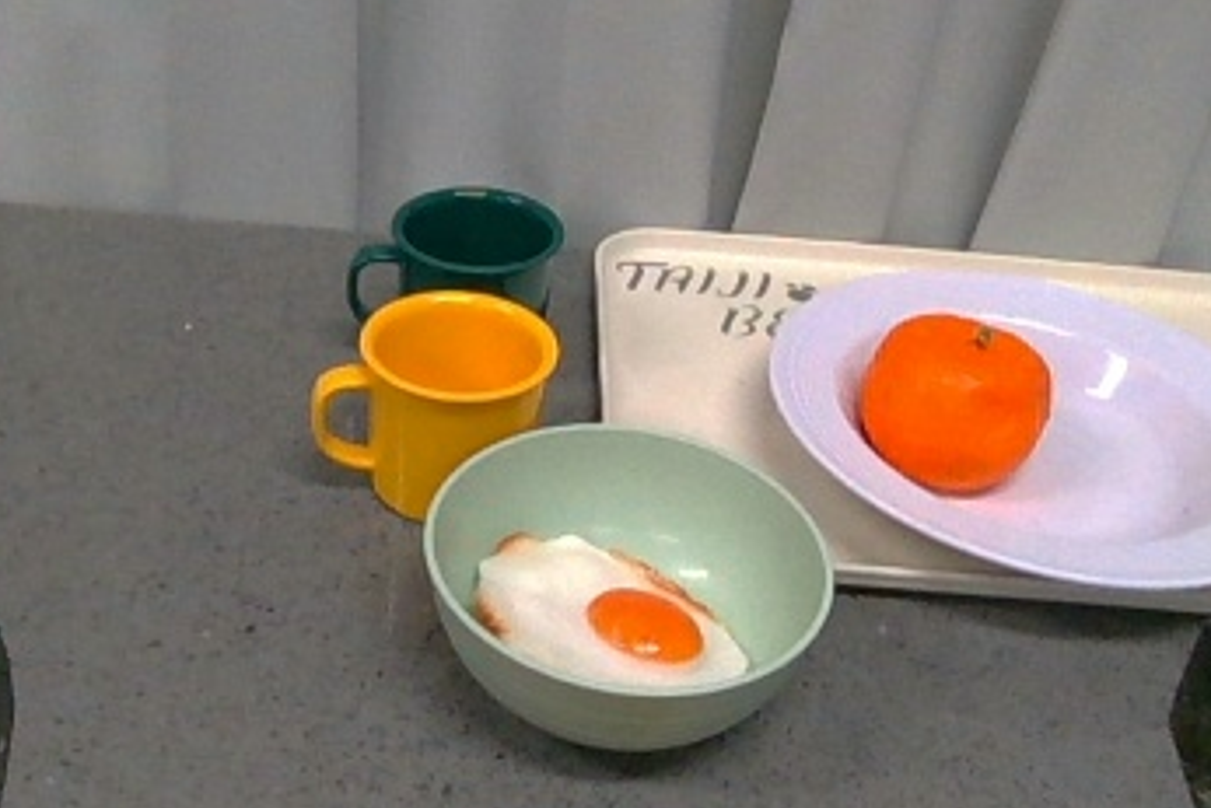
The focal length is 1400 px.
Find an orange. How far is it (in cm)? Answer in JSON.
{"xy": [957, 397], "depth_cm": 55.6}
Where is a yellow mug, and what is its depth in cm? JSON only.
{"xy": [460, 362], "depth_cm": 57.6}
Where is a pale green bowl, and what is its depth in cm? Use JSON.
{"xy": [677, 501], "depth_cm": 51.6}
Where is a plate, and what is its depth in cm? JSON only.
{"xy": [1174, 477], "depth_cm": 61.1}
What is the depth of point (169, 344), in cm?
66.8
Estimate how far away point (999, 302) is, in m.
0.690
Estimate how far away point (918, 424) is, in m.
0.563
